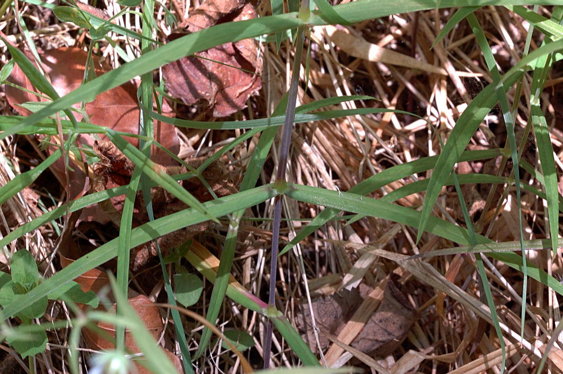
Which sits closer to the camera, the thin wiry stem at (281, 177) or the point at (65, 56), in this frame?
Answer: The thin wiry stem at (281, 177)
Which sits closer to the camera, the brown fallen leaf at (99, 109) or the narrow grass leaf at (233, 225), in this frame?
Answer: The narrow grass leaf
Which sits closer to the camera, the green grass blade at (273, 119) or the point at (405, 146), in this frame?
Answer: The green grass blade at (273, 119)
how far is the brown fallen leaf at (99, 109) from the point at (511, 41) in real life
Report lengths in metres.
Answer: 0.14 metres
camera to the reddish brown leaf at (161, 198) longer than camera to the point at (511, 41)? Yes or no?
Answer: No
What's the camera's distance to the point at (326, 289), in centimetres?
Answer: 23 centimetres
